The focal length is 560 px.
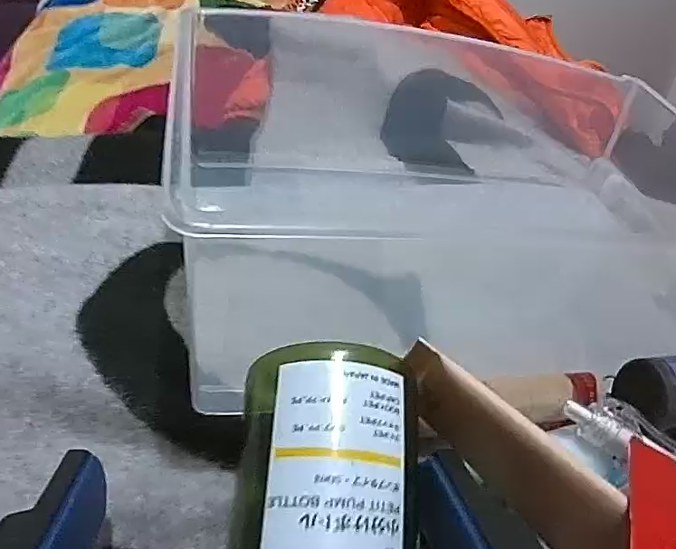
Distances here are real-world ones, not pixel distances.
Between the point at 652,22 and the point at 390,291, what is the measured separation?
241.3 cm

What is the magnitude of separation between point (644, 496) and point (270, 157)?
0.218m

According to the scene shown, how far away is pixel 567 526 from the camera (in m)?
0.116

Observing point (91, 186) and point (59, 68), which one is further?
point (59, 68)

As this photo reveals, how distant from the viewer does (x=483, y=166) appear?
0.301 metres

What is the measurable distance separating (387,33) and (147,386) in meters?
0.186

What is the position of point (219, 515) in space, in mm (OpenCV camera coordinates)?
(-29, 61, 129)

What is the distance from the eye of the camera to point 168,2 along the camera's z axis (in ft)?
2.086

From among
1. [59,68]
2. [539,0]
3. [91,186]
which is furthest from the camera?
[539,0]

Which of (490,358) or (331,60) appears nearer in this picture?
(490,358)

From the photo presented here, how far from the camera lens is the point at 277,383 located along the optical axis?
11.4 centimetres

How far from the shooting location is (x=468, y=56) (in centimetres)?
25.4

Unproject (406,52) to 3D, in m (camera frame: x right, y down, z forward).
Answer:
(0.034, -0.104, 0.247)

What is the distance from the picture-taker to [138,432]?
141mm

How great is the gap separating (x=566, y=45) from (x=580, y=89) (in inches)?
77.90

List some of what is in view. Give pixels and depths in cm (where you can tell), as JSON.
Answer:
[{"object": "clear plastic storage bin", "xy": [442, 221]}, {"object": "brown cardboard strip", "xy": [515, 433], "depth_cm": 11.7}, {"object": "white label", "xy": [327, 465], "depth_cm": 10.1}]

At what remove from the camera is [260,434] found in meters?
0.109

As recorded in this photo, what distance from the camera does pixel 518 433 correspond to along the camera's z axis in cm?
11.7
